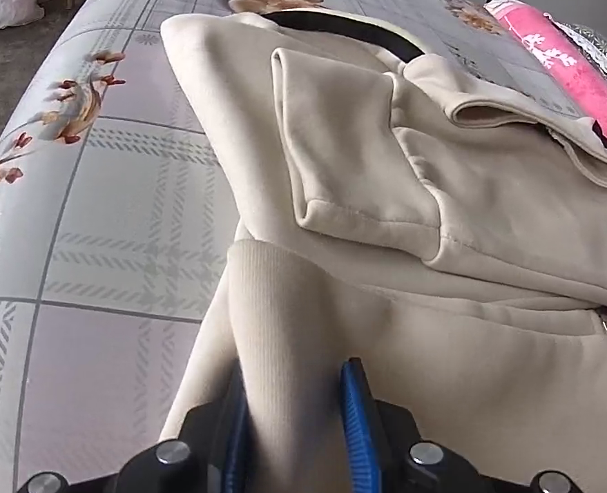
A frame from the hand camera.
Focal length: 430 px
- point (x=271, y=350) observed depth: 10 centimetres
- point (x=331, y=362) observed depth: 12 centimetres
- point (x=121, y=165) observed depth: 16 centimetres
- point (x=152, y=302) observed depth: 13 centimetres
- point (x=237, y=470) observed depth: 8 centimetres
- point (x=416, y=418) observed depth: 13 centimetres
